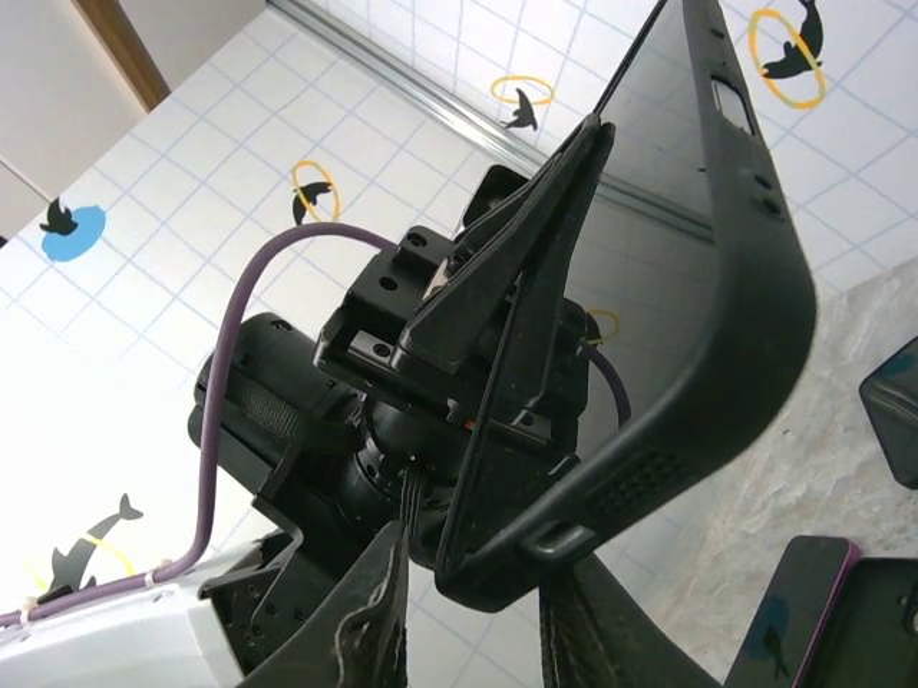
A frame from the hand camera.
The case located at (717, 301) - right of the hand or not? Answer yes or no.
yes
